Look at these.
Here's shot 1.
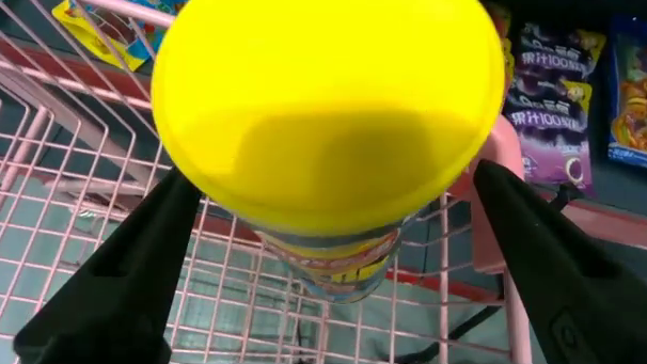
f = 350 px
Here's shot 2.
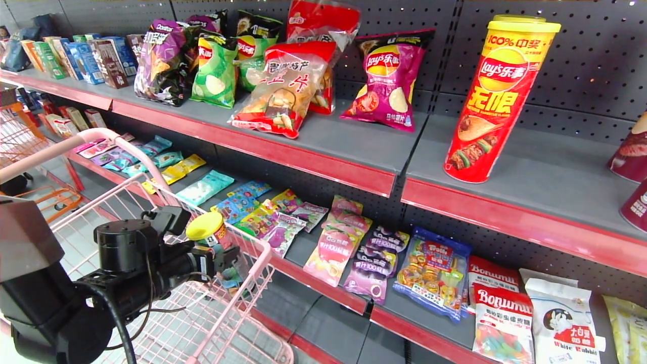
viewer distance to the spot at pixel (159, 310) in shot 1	3 inches
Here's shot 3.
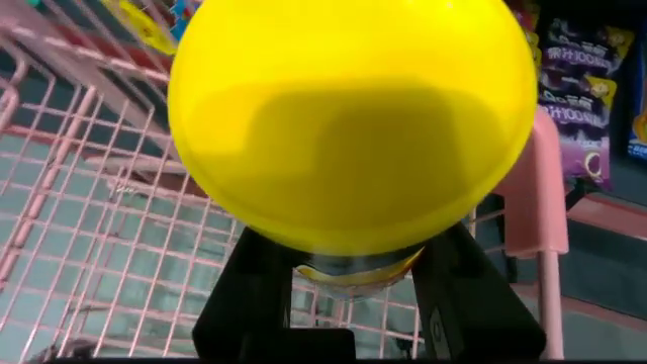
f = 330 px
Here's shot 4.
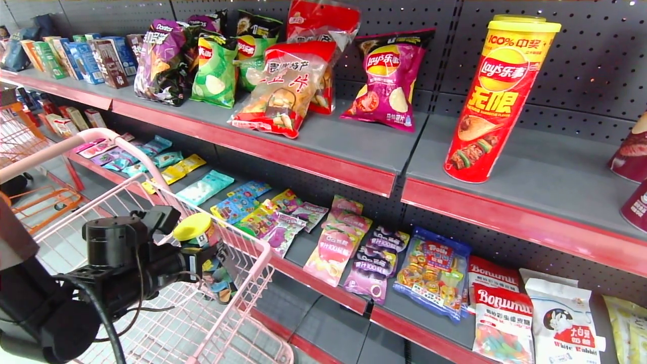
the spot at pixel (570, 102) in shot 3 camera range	17 inches
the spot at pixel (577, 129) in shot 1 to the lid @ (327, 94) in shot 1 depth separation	15 inches
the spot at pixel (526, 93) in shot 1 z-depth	18 inches
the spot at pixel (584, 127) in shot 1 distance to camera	18 inches
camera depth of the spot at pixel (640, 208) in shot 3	16 inches
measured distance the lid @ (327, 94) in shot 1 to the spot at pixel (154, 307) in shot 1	3 inches
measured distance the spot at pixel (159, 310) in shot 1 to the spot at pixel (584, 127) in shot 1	21 inches
